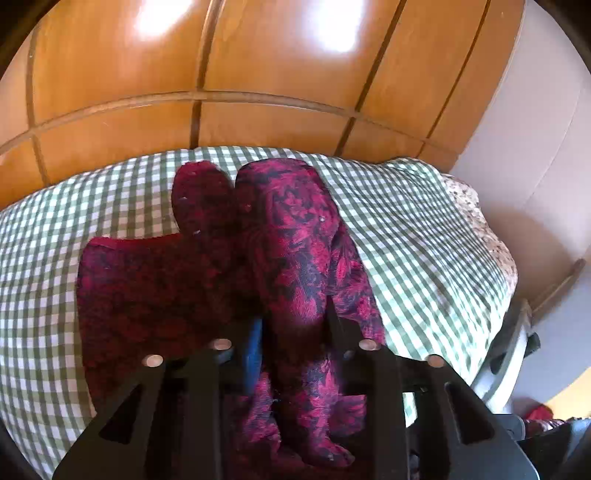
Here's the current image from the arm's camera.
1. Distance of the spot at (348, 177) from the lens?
52.3 centimeters
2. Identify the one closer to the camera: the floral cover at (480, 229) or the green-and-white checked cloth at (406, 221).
the green-and-white checked cloth
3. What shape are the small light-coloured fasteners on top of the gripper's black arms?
round
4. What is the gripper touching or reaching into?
dark red patterned fabric
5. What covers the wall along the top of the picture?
It is covered with glossy orange-brown tiles or panels.
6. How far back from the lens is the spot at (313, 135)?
53.3 centimeters
